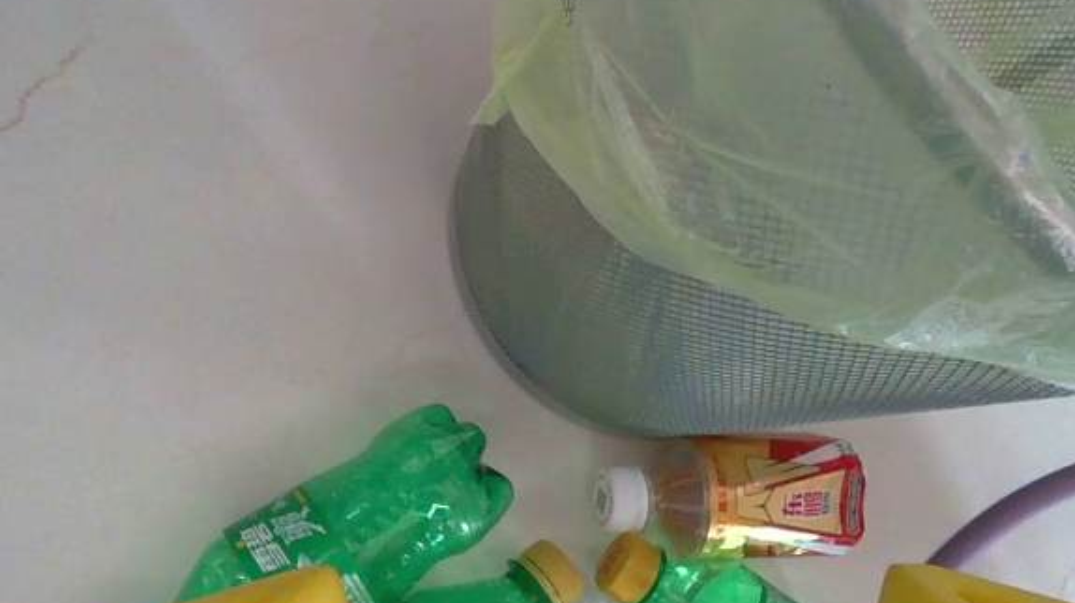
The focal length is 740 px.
Is the width of the yellow cap at (630, 566) smaller than 0.01 meters?
No.

Hey, how would you shift the yellow cap at (630, 566) so it ends up where the white cap at (622, 489) is? Use the camera's left/right, up/down and forward/back.
Left 0.003 meters / up 0.032 meters / forward 0.009 meters.

